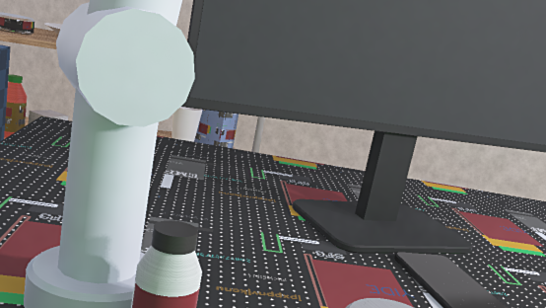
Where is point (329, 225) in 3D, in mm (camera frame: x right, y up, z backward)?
(73, -92, -769)

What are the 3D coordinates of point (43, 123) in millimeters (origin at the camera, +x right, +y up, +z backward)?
(-381, 49, -1046)

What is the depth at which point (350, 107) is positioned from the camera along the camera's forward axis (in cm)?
74.9

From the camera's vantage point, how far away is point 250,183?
0.93 meters

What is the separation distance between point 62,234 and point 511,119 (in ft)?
2.14

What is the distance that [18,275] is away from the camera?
52.2 centimetres

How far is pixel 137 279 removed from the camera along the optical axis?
415 millimetres

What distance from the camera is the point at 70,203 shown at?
452 millimetres

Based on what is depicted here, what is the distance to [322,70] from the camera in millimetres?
721

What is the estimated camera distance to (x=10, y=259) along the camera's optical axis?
54.9 cm

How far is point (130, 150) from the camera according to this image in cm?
44.1
